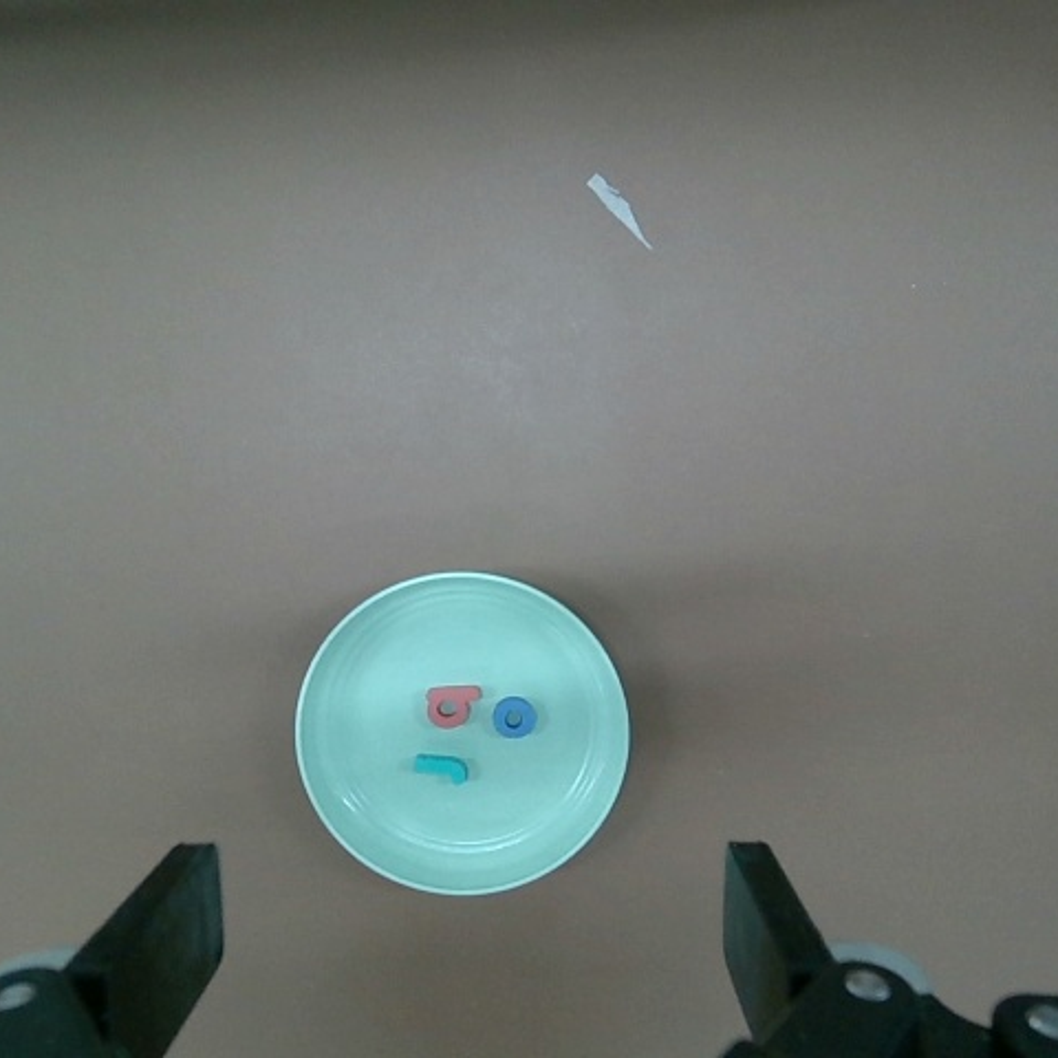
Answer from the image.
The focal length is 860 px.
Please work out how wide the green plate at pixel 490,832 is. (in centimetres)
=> 19.7 cm.
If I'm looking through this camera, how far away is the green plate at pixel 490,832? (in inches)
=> 20.9 in.
